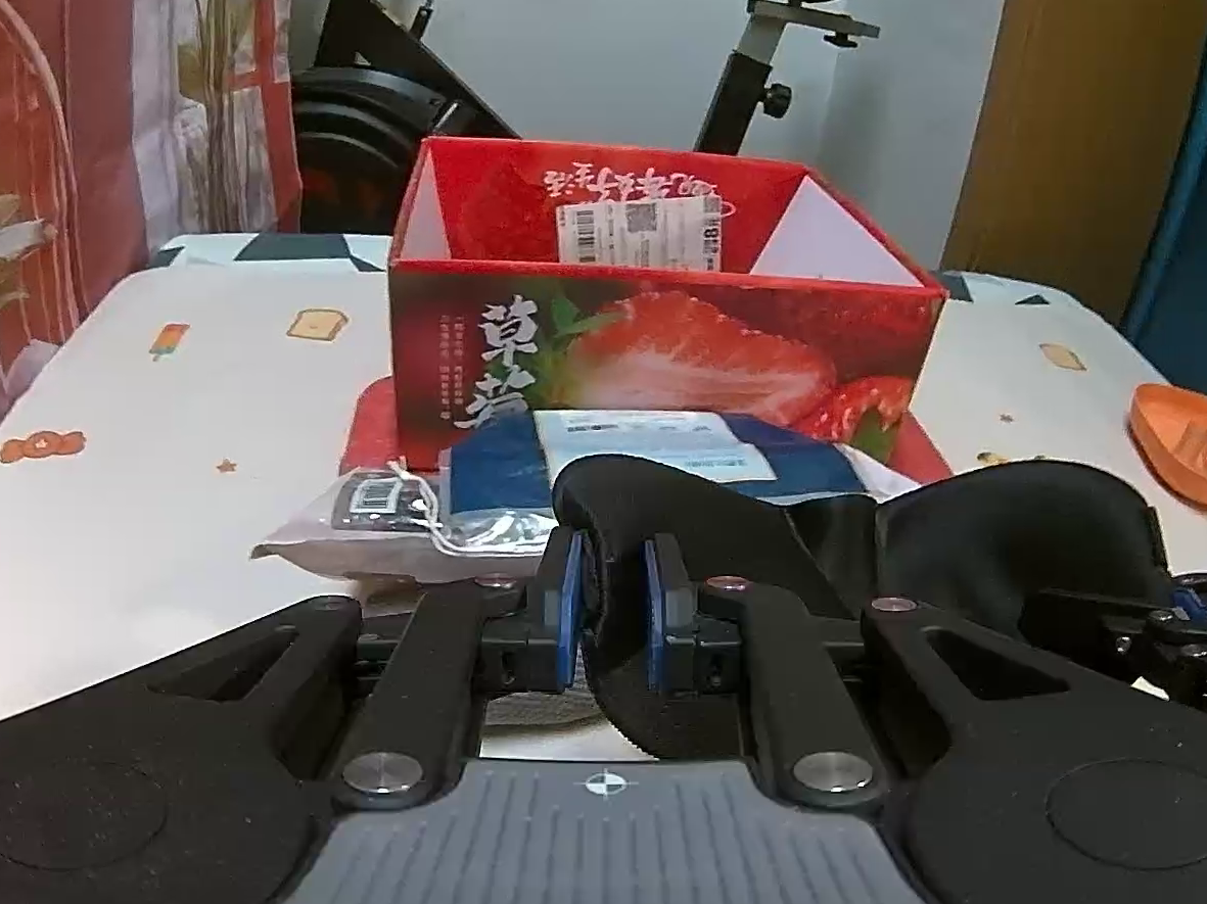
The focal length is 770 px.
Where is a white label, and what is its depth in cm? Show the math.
Position in the image: (648, 232)
Opposite edges: (557, 233), (721, 233)
Size in pixels = 721 - 557 = 164 px
Real size: about 13.2 cm
Distance from the camera = focal length * real size / size in pixels = 770 * 13.2 / 164 = 62.0 cm
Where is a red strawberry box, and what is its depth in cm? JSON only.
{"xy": [551, 274], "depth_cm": 37.0}
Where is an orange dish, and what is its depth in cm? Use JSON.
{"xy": [1193, 440], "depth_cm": 46.1}
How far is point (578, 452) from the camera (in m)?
0.318
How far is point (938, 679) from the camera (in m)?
0.073
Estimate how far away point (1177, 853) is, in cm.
3.9
